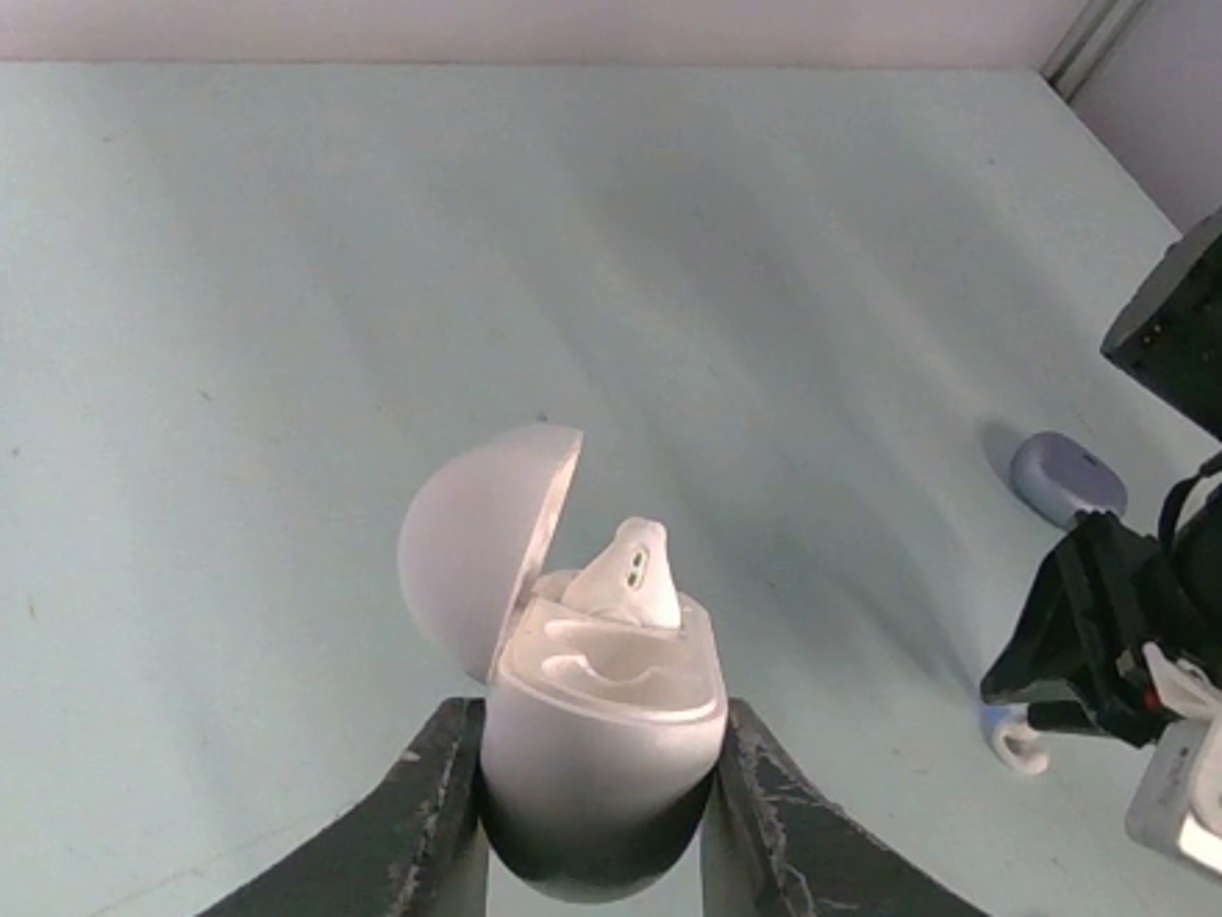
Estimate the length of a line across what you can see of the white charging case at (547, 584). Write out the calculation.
Physical span ≈ 4.4 cm
Edges: (494, 439), (643, 843)
Apparent span = √((643 − 494)² + (843 − 439)²) = 431 px
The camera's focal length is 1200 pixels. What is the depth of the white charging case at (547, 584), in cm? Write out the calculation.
Distance = focal length × physical span ÷ apparent span = 1200 × 4.4 ÷ 431 = 12.3 cm
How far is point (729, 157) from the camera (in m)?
0.71
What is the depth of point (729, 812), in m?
0.11
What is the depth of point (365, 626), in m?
0.45
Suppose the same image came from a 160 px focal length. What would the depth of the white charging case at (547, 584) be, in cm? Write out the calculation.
Distance = focal length × physical span ÷ apparent span = 160 × 4.4 ÷ 431 = 1.6 cm
